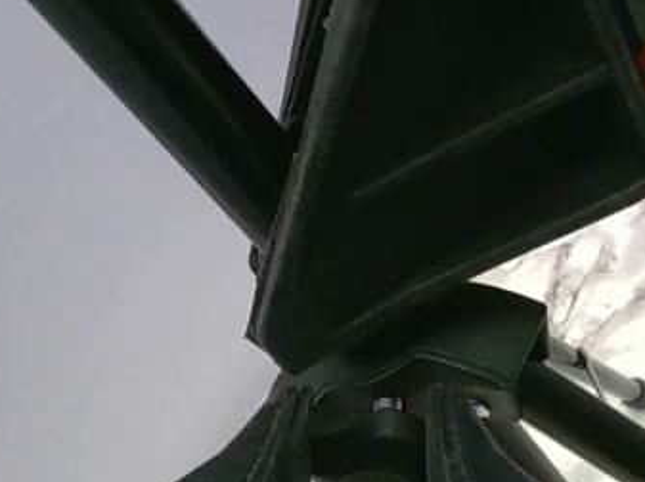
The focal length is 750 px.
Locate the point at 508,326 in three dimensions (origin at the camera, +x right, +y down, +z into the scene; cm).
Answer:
(3.7, 1.7, 14.8)

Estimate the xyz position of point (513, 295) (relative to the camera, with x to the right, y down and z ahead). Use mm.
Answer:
(40, 11, 152)

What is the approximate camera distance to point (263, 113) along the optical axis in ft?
0.457

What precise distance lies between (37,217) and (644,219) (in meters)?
0.445

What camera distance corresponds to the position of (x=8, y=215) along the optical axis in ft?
1.808

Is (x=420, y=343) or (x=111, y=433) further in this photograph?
(x=111, y=433)

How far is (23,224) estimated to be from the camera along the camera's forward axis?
55.7 centimetres

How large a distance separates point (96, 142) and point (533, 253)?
347mm

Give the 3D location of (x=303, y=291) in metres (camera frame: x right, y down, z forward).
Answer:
(-0.003, 0.010, 0.140)

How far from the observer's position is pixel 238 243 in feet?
2.179

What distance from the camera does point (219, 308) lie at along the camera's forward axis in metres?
0.656

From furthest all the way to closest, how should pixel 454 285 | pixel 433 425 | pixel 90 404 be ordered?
pixel 90 404, pixel 454 285, pixel 433 425

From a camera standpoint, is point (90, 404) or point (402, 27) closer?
point (402, 27)

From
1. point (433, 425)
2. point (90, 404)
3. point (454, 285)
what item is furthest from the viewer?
point (90, 404)

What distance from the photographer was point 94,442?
59.2 centimetres

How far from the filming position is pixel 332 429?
5.66 inches

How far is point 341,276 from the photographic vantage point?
0.458 ft

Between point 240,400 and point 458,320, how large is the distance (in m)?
0.544

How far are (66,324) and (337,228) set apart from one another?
48.7 centimetres

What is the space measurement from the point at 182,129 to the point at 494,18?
0.055m

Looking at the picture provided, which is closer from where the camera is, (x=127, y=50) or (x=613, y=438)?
(x=127, y=50)

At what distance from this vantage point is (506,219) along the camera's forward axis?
0.138 metres

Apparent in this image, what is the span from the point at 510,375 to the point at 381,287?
0.030 metres
